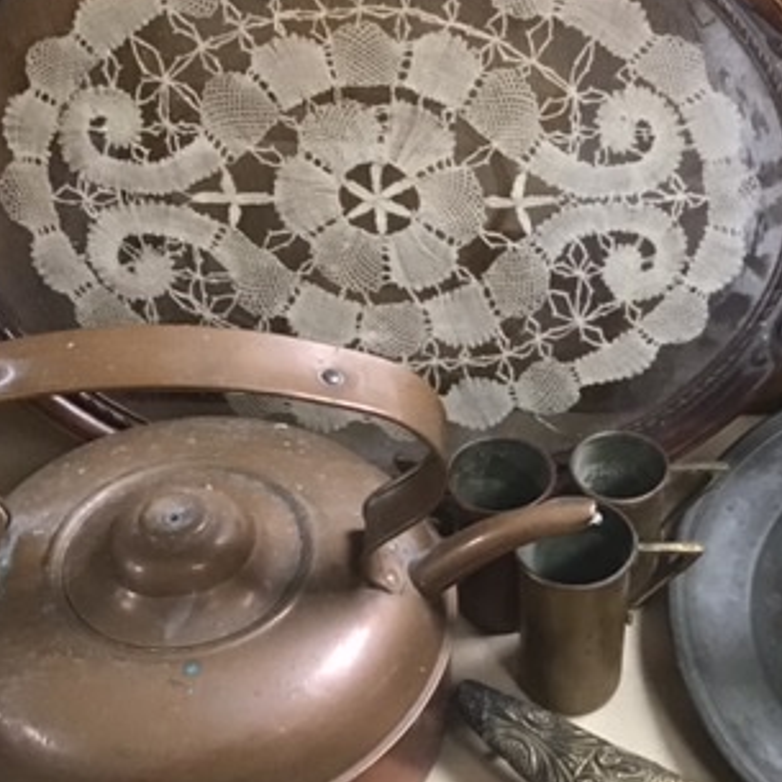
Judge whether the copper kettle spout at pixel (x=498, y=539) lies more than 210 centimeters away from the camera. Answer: Nope.
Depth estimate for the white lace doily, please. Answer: 112.9 centimeters.
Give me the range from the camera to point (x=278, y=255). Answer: 115.6 centimeters.
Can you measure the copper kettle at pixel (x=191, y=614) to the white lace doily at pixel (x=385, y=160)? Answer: 25.6 centimeters.
